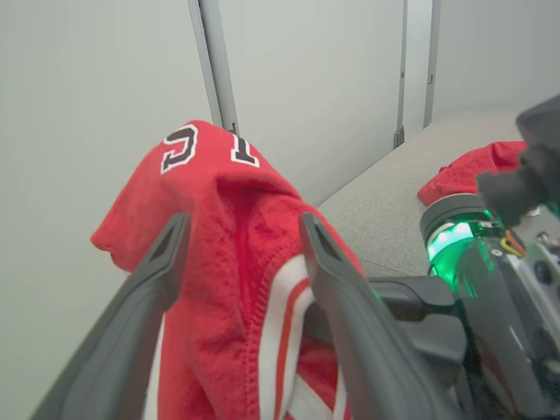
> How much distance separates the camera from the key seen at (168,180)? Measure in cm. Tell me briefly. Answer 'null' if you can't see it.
null
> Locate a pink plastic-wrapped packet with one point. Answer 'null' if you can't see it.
null
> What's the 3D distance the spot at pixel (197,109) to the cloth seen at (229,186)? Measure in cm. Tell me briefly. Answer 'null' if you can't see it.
Somewhere around 54.2 cm.
